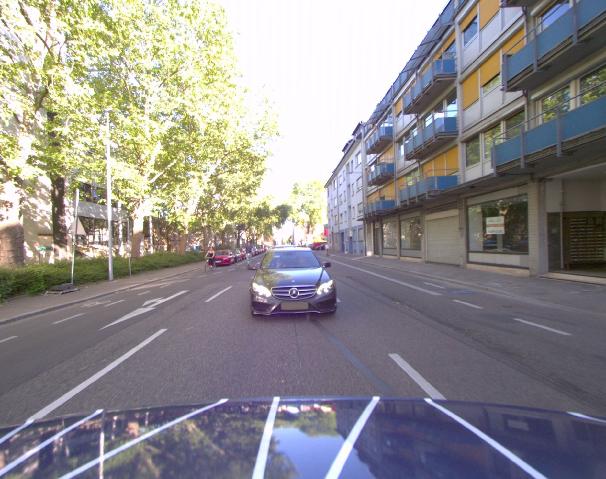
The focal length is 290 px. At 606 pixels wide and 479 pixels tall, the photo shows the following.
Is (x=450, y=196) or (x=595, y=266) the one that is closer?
(x=595, y=266)

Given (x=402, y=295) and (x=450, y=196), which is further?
(x=450, y=196)

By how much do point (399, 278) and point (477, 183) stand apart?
4941mm

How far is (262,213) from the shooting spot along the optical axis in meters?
50.0

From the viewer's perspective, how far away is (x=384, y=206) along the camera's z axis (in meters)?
22.9

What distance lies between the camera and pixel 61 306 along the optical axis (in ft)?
28.6

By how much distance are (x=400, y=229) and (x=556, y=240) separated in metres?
12.0

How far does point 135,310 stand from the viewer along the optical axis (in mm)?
8016

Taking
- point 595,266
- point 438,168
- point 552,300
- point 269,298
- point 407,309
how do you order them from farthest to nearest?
point 438,168
point 595,266
point 552,300
point 407,309
point 269,298

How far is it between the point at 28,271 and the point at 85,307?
10.1 ft

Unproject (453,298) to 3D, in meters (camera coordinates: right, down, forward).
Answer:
(4.26, 1.72, 8.86)

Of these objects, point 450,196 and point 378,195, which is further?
point 378,195

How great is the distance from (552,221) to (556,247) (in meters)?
0.88

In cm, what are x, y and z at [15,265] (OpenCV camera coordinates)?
(-1021, 92, 954)

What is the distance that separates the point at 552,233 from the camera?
34.7 ft

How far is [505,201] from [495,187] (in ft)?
2.66

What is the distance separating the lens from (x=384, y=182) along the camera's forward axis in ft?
82.9

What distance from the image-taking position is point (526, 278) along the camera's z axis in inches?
442

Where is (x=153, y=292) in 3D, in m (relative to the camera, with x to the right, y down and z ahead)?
(-6.10, 2.18, 11.43)

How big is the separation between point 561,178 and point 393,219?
13.8m

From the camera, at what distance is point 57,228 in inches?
806

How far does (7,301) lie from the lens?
8.68 m

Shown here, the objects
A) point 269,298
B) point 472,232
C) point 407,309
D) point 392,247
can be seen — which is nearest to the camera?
point 269,298
